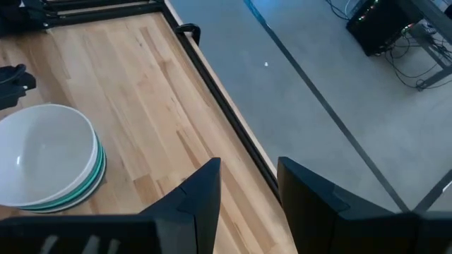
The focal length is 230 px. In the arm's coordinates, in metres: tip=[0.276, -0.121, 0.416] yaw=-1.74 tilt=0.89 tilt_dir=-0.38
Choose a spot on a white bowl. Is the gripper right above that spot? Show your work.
White bowl: at (47, 135)
Going straight down, the gripper lands at: (182, 234)
Offset right in the picture ≈ -0.237 m
Offset up in the picture ≈ 0.128 m
Picture right, in the arm's axes = (cos(yaw), sin(yaw)) = (cos(-1.74), sin(-1.74)) = (-0.168, -0.986)
Picture up, in the arm's axes = (-sin(yaw), cos(yaw)) = (0.986, -0.168)
Move = offset right * picture right + offset up * picture up = -0.237 * (-0.168, -0.986) + 0.128 * (0.986, -0.168) = (0.166, 0.212) m
Goal = tip + move = (0.276, -0.121) + (0.166, 0.212) = (0.442, 0.091) m
Distance to move = sqrt(0.166^2 + 0.212^2) = 0.269 m
Lined up (within 0.02 m)? 0.269 >= 0.02, so no
